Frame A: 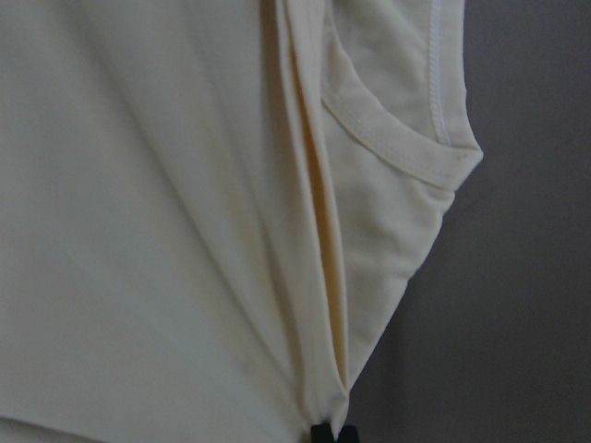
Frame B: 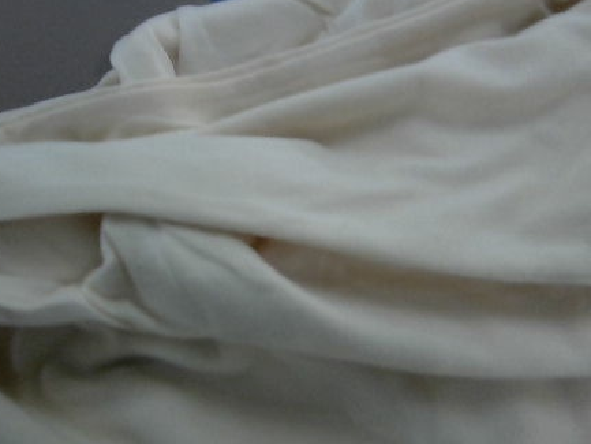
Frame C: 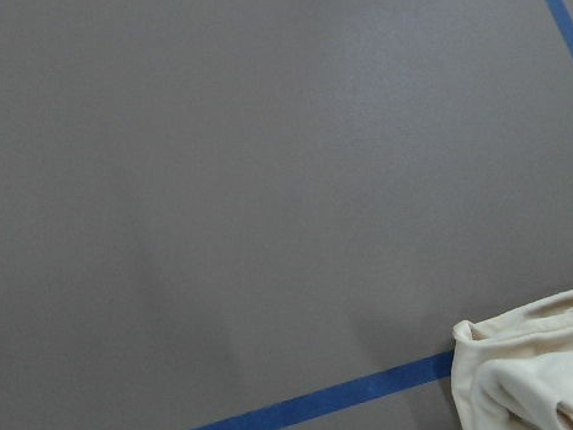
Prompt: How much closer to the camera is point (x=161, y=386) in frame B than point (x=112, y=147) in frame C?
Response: 3.7 in

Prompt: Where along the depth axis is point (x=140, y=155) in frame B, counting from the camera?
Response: 6.3 in

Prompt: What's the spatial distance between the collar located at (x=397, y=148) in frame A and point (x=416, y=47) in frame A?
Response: 1.7 in

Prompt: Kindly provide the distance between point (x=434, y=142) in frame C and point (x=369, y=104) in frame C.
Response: 1.5 in

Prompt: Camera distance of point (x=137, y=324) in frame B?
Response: 6.3 in

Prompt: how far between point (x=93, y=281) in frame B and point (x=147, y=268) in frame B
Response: 0.6 in

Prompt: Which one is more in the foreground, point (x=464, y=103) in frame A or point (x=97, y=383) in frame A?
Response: point (x=97, y=383) in frame A

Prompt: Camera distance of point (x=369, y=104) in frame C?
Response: 11.2 in

